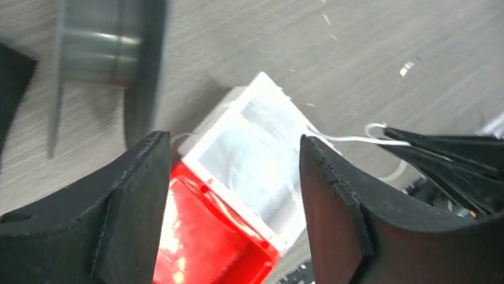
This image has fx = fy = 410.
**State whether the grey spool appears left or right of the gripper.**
In this image, the grey spool sits on the gripper's left.

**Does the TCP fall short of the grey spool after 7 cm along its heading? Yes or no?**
Yes

